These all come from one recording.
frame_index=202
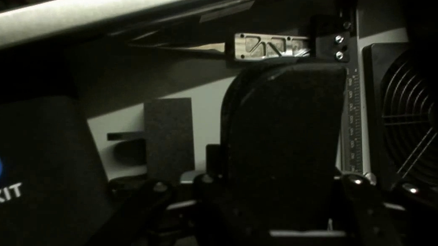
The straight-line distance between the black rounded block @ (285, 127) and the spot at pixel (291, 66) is 2.4 cm.
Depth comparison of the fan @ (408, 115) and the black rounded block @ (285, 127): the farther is the fan.
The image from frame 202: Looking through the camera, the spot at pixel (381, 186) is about 25.4 cm away.
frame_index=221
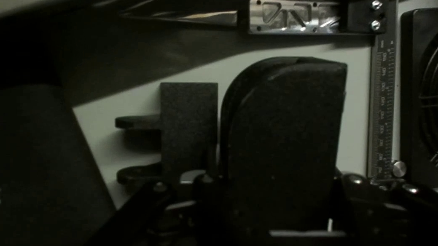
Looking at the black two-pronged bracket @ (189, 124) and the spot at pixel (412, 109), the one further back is the spot at pixel (412, 109).
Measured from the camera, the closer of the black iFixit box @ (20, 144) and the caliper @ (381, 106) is the black iFixit box.
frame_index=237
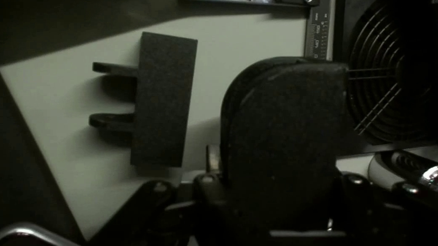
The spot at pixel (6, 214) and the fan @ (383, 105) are 26.9 cm apart.
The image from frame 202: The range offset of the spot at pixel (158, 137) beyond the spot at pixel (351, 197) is 9.0 cm.
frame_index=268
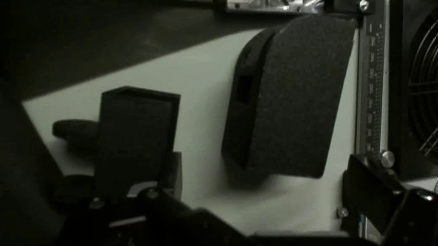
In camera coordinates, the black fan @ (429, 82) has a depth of 20.8 cm.
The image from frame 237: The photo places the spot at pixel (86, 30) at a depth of 19.2 cm.
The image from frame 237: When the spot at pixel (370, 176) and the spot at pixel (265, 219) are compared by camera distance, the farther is the spot at pixel (370, 176).
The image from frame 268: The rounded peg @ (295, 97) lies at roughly 15.6 cm from the camera.
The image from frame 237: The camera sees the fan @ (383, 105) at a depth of 24.6 cm.
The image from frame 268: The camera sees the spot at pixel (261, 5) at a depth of 17.3 cm.
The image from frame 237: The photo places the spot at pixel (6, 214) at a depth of 17.5 cm.
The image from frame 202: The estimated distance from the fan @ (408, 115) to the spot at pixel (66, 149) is 26.1 cm.
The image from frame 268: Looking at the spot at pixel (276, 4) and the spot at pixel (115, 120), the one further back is the spot at pixel (276, 4).
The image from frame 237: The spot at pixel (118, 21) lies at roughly 19.6 cm from the camera.
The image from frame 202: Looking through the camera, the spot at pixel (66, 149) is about 19.6 cm away.
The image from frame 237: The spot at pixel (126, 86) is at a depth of 20.6 cm.
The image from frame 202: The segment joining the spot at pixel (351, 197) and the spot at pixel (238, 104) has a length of 5.2 cm.
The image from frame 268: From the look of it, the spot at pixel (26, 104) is 16.7 cm from the camera.
